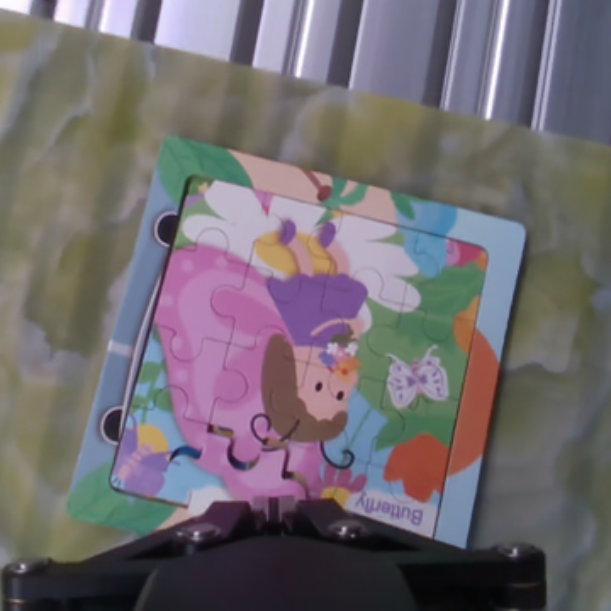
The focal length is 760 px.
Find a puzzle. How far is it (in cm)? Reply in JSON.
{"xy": [301, 387], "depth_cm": 29.2}
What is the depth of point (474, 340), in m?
0.301
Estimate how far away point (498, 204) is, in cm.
31.3
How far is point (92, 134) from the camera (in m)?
0.301
